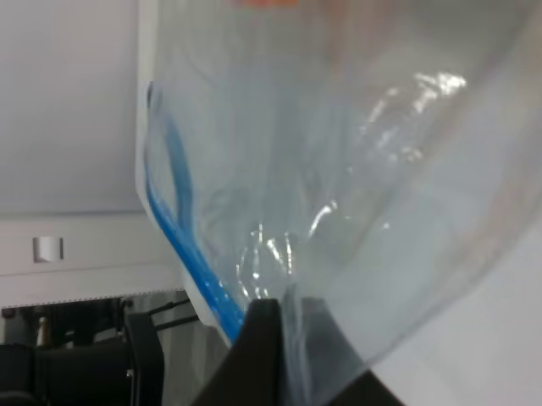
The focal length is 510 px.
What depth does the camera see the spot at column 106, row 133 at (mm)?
878 millimeters

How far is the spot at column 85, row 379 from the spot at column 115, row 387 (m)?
0.51 meters

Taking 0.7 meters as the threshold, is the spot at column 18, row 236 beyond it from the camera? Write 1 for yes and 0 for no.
1

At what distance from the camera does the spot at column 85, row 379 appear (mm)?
104 millimeters

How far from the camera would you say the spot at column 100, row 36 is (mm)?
807 millimeters

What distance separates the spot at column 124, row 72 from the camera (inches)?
33 inches

